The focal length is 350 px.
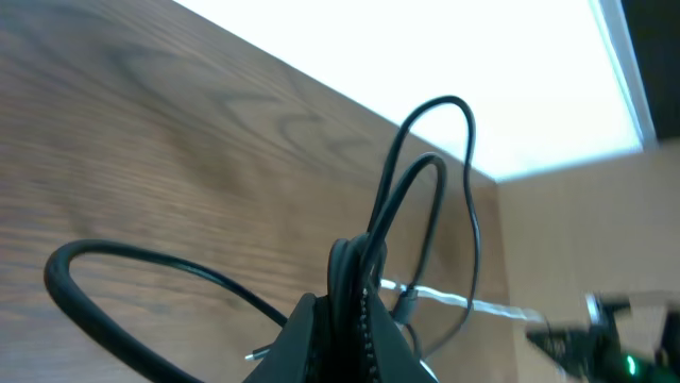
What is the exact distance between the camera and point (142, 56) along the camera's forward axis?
370 millimetres

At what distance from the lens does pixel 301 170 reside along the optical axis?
1.649 feet

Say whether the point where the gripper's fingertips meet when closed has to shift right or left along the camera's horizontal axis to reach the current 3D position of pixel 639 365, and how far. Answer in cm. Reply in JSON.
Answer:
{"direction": "right", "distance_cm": 37.1}

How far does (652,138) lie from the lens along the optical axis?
0.826 meters

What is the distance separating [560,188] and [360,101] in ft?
2.168

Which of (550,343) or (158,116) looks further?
(550,343)

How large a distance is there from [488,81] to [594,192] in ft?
1.771

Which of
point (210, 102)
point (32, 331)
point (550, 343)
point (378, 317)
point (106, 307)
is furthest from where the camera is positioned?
point (550, 343)

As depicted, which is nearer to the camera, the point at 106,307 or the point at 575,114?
the point at 106,307

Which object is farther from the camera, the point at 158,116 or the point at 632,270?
the point at 632,270

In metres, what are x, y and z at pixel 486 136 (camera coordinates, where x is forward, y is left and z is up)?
(0.783, -0.326, 0.126)

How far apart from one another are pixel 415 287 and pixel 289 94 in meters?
0.415

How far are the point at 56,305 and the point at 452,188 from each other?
2.476 ft

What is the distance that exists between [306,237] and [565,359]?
393 mm

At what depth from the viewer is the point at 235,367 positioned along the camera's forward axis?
379 mm

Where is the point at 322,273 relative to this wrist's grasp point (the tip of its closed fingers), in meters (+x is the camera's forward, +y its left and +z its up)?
(0.399, 0.028, -0.083)

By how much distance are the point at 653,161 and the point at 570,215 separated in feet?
0.711

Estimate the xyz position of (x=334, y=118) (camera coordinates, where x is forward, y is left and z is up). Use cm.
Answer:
(57.7, 1.4, 12.2)

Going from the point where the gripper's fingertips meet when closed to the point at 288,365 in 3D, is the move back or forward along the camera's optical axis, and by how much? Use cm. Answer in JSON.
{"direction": "back", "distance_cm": 3.6}

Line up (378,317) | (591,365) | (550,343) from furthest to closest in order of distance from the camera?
(550,343) → (591,365) → (378,317)

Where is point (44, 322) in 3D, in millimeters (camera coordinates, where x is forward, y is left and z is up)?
(275, 240, -105)

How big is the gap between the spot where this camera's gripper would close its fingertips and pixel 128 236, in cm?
31.1

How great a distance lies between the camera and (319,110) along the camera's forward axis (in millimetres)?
555

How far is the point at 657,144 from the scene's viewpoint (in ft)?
2.697

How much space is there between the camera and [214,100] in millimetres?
423

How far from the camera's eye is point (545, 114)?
2.264 ft

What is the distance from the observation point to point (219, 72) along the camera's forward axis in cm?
43.5
